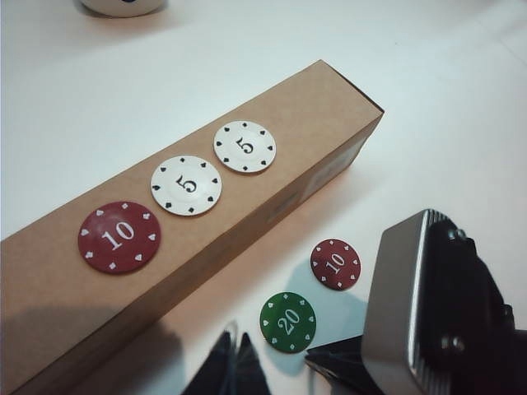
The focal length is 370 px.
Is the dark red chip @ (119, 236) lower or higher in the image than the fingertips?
higher
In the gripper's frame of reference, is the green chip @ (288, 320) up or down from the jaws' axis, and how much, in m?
down: 0.12 m
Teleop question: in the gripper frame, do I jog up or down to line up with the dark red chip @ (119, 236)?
down
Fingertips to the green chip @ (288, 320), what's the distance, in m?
approx. 0.17 m
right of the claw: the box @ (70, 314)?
nope
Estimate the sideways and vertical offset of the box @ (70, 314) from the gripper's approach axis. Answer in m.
left: 0.08 m, then down: 0.05 m
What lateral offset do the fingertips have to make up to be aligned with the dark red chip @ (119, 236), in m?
left: 0.07 m
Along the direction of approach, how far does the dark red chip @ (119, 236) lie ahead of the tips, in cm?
approx. 9 cm
